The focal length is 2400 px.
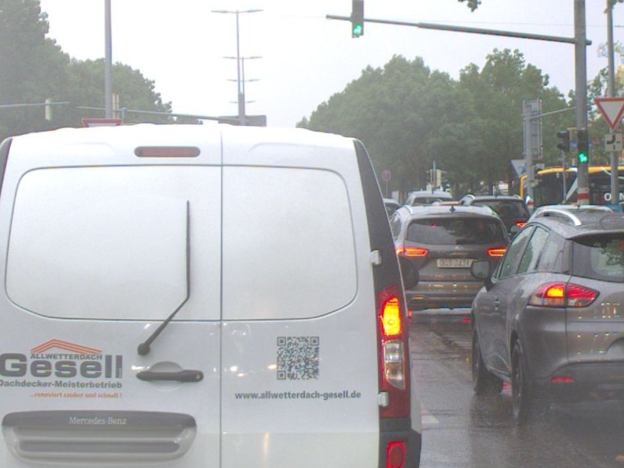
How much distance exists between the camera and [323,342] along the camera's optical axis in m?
8.32

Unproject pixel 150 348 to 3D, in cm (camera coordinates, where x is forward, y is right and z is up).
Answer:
(825, -56, -39)

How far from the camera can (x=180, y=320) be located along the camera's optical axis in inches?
327

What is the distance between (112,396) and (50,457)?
302 millimetres

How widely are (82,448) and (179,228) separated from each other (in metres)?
0.83

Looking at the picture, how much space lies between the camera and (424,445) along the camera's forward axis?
329 inches

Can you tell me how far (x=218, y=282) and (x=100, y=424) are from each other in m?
0.64

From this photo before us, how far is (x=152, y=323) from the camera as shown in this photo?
27.2 feet

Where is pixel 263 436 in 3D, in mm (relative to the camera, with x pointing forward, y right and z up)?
(8323, -168, -700)

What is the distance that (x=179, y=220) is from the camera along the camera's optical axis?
27.4 feet

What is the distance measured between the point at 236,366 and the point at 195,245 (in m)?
0.44

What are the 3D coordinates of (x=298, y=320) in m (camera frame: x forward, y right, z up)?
(8.32, -0.05, -0.30)

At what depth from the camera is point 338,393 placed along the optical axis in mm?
8342

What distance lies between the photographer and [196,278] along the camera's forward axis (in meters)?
8.32

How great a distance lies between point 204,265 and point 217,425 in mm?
553

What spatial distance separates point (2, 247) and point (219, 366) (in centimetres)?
89

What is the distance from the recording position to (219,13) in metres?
8.26

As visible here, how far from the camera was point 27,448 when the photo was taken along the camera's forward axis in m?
8.33
